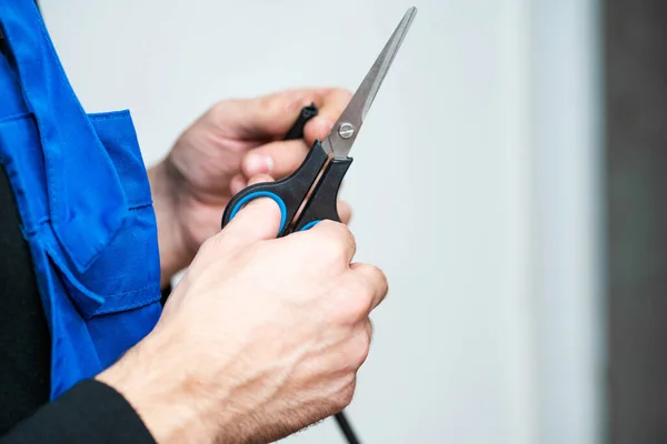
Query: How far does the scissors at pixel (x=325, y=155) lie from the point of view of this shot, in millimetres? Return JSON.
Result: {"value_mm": 607}
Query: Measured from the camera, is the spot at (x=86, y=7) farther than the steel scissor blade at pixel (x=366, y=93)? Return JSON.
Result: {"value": true}
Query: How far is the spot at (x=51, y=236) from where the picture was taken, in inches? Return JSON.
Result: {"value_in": 22.2}
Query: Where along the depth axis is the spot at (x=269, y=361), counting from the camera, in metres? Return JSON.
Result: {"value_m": 0.524}
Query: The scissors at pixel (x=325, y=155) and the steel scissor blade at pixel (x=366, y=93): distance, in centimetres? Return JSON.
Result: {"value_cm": 4.2}
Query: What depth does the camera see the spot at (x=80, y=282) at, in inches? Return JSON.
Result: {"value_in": 22.8}
